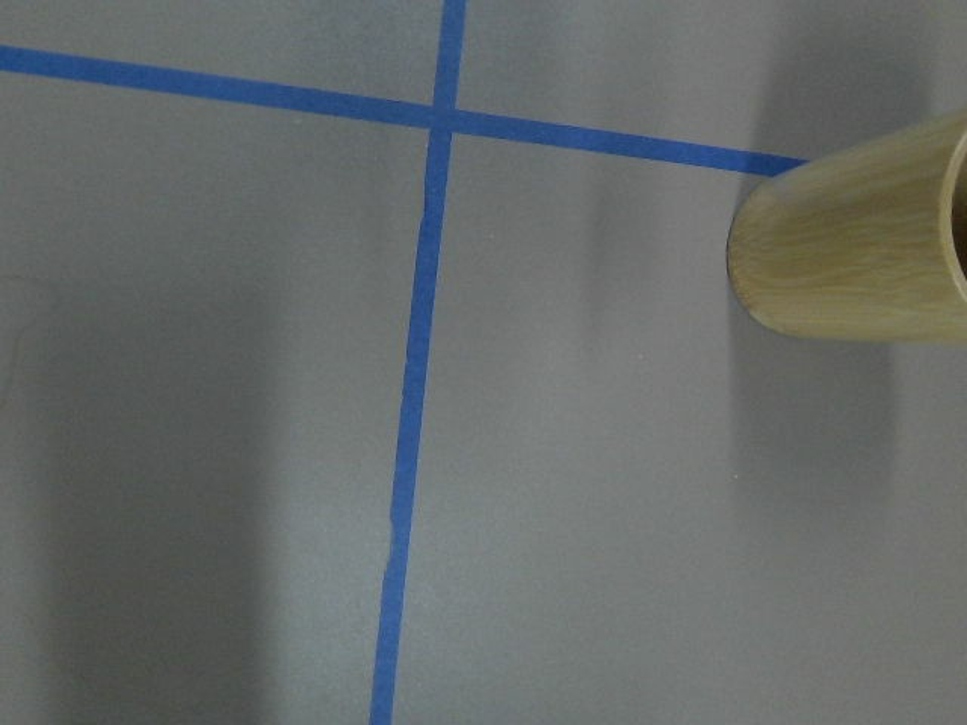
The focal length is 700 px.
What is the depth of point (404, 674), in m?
0.33
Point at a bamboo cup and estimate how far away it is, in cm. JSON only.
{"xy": [848, 248], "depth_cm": 24.5}
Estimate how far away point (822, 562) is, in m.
0.35
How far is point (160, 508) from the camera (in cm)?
30.7
